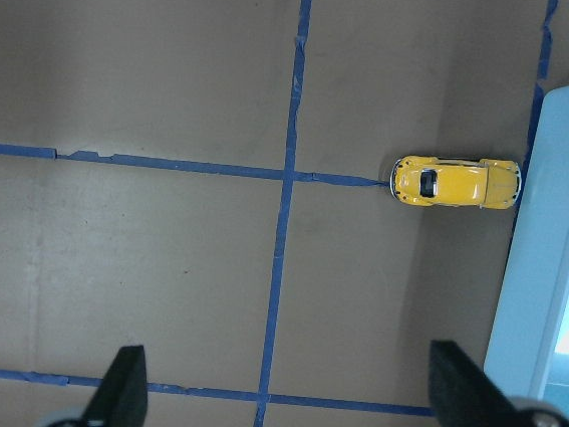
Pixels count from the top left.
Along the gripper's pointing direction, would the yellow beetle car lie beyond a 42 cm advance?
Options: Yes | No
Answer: No
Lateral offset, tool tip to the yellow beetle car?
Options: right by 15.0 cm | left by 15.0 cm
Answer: right by 15.0 cm
